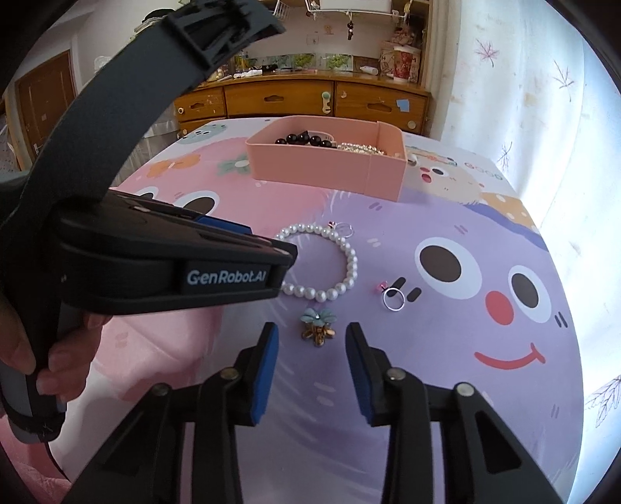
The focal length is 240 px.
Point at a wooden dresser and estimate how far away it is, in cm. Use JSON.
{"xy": [303, 99], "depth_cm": 75.2}
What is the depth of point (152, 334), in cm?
14.0
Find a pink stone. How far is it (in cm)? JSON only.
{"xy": [392, 298], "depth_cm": 16.0}
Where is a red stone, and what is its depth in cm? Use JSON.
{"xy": [344, 229], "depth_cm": 20.5}
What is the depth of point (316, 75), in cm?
67.0
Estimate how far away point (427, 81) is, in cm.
66.1
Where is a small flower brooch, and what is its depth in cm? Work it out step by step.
Pixel: (318, 327)
Edge pixels: (317, 311), (317, 346)
Span in the image = 346 - 311 = 35 px
Physical span ≈ 2.2 cm
Distance from the camera = focal length * physical span / span in the image = 240 * 2.2 / 35 = 15.1 cm
